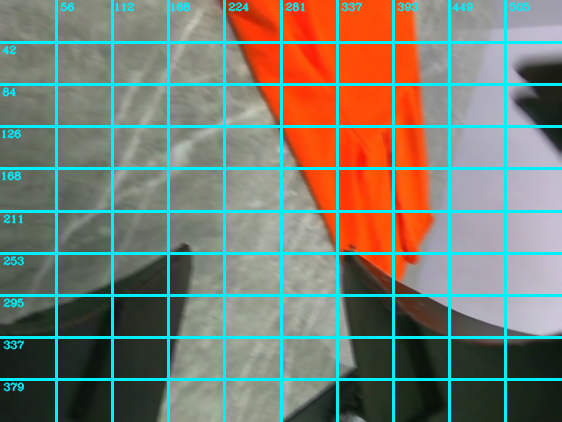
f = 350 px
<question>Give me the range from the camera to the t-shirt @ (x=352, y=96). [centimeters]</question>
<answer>31.7</answer>
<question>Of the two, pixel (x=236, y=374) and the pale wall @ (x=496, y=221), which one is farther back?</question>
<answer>pale wall @ (x=496, y=221)</answer>
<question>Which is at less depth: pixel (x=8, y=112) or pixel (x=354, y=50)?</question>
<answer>pixel (x=8, y=112)</answer>
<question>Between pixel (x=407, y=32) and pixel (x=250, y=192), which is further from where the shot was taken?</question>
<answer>pixel (x=407, y=32)</answer>
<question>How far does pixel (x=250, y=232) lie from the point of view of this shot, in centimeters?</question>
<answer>25.9</answer>
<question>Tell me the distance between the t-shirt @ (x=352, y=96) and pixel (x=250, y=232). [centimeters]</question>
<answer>15.9</answer>
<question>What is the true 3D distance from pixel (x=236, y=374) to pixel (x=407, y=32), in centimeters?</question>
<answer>37.5</answer>
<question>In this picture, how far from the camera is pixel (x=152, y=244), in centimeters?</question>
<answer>19.3</answer>
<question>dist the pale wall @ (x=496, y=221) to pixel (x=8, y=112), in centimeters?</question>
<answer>82.2</answer>
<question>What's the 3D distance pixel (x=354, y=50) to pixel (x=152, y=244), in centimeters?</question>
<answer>23.1</answer>
